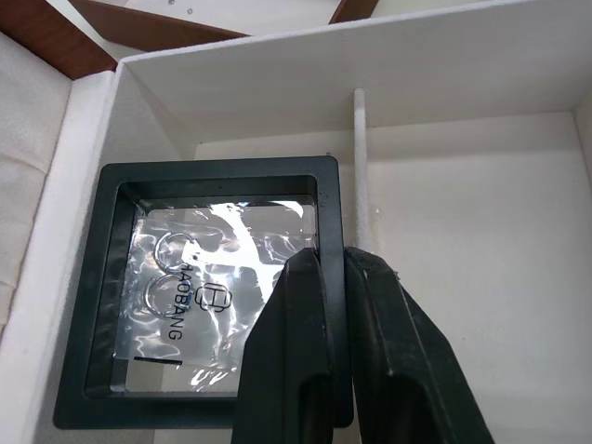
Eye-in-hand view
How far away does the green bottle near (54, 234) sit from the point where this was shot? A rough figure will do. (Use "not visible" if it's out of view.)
not visible
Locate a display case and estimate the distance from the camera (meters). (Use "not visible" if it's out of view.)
(208, 288), 0.10m
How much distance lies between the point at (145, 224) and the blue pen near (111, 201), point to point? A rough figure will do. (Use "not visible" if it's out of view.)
not visible
